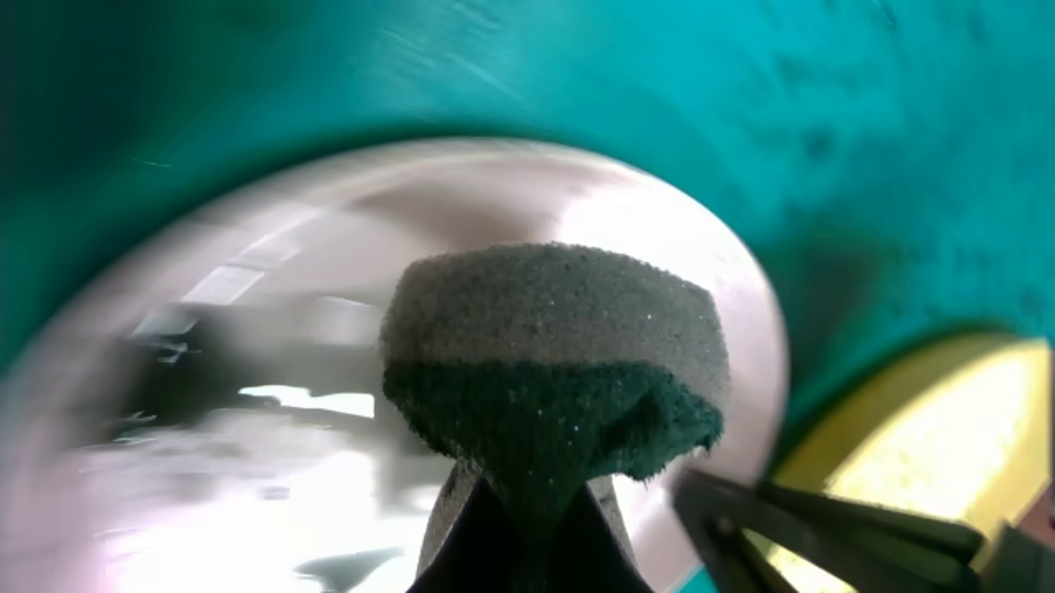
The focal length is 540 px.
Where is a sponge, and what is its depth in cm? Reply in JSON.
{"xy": [554, 345], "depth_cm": 7.0}
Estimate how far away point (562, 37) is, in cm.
10.8
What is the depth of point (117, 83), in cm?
8.7
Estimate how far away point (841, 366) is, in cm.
19.5
